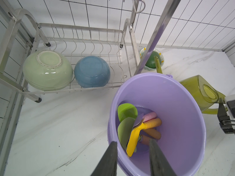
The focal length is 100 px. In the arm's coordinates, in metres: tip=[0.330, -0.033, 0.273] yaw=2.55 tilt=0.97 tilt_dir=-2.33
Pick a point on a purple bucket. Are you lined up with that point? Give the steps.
Purple bucket: at (174, 106)
Going straight down, the gripper lands at: (110, 143)
Gap right in the picture ≈ 0.120 m
Gap up in the picture ≈ 0.067 m
Picture right, in the arm's axes = (cos(yaw), sin(yaw)) = (cos(2.55), sin(2.55)) = (-0.830, 0.558)
Picture up, in the arm's axes = (-sin(yaw), cos(yaw)) = (-0.558, -0.830)
Move = gap right · picture right + gap up · picture up = 0.120 · (-0.830, 0.558) + 0.067 · (-0.558, -0.830) = (-0.137, 0.011) m
Target = tip + move = (0.330, -0.033) + (-0.137, 0.011) = (0.193, -0.022) m
Length of the move = √((-0.137)² + 0.011²) = 0.137 m
Lined up (within 0.02 m)? 0.137 ≥ 0.02, so no
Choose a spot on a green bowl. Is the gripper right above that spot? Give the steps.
Green bowl: at (48, 70)
Going straight down, the gripper lands at: (110, 143)
Gap right in the picture ≈ -0.174 m
Gap up in the picture ≈ 0.151 m
Picture right, in the arm's axes = (cos(yaw), sin(yaw)) = (cos(2.55), sin(2.55)) = (-0.830, 0.558)
Picture up, in the arm's axes = (-sin(yaw), cos(yaw)) = (-0.558, -0.830)
Move = gap right · picture right + gap up · picture up = -0.174 · (-0.830, 0.558) + 0.151 · (-0.558, -0.830) = (0.060, -0.222) m
Target = tip + move = (0.330, -0.033) + (0.060, -0.222) = (0.390, -0.255) m
Length of the move = √(0.060² + (-0.222)²) = 0.230 m
Lined up (within 0.02 m)? 0.230 ≥ 0.02, so no
